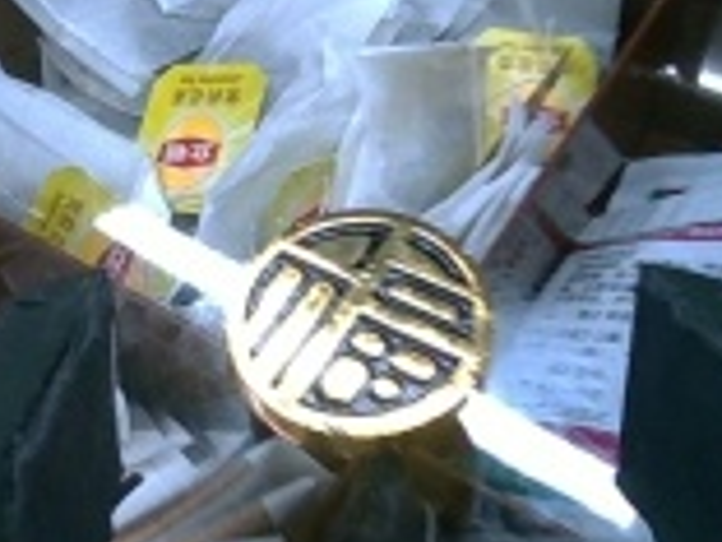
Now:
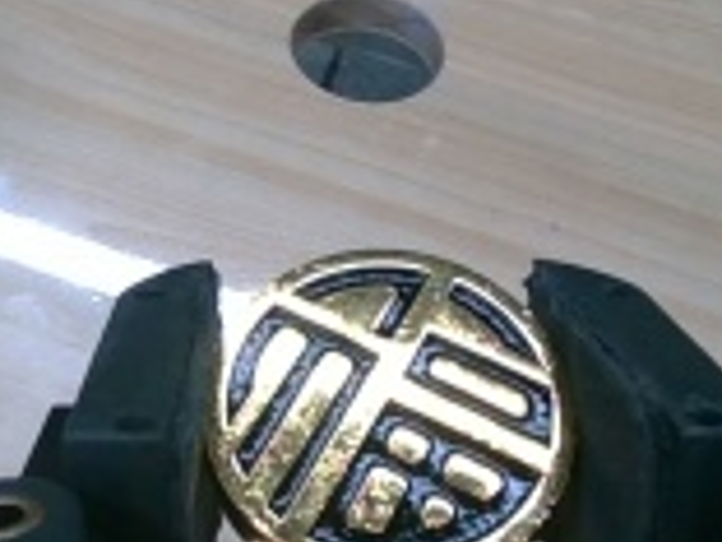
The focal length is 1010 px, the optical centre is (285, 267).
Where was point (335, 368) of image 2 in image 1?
moved
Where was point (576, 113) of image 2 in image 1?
out of view
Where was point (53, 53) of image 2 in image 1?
out of view
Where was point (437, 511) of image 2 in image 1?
moved
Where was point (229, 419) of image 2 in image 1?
moved
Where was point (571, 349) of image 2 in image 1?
on the gripper
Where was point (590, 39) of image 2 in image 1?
out of view
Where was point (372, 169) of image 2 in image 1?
out of view
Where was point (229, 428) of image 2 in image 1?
moved
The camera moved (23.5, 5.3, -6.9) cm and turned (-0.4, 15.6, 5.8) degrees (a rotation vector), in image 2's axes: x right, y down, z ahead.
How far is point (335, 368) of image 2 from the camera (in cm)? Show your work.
In image 1: it moved, so can't triangulate
Depth by eye: about 9.1 cm
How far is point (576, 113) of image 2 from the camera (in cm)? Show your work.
In image 1: out of view, so can't triangulate
Depth by eye: about 31.6 cm
